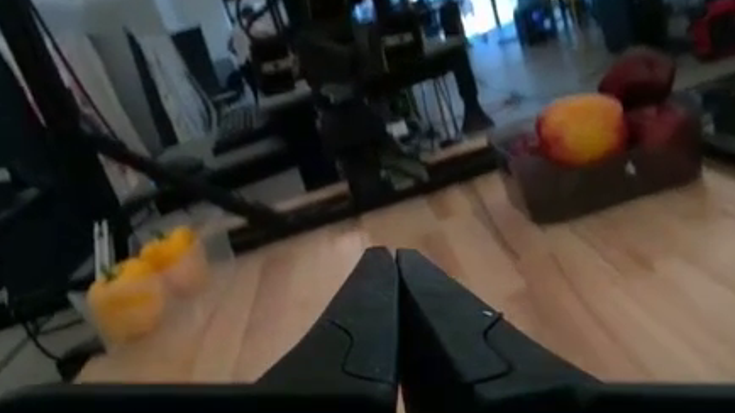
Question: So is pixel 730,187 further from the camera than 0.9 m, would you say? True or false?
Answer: False

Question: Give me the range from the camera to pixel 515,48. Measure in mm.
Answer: 4869 mm

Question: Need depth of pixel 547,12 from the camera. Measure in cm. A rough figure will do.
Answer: 475 cm

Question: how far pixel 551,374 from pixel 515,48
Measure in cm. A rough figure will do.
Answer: 517 cm

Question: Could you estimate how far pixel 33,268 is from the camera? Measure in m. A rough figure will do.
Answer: 0.89 m

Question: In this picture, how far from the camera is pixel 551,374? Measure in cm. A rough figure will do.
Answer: 6 cm

